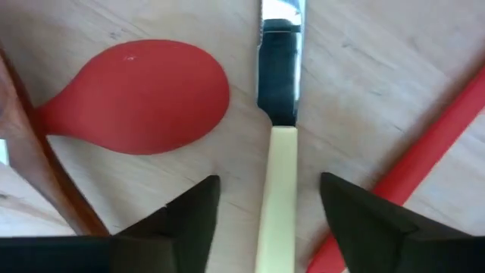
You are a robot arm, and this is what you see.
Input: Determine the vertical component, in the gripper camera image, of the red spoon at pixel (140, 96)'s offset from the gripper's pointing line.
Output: up 41 millimeters
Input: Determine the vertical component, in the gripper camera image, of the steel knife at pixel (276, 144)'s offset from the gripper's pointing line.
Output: up 23 millimeters
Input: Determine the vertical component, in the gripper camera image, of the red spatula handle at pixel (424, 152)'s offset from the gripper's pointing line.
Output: up 18 millimeters
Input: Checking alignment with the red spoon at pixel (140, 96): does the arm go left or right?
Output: left
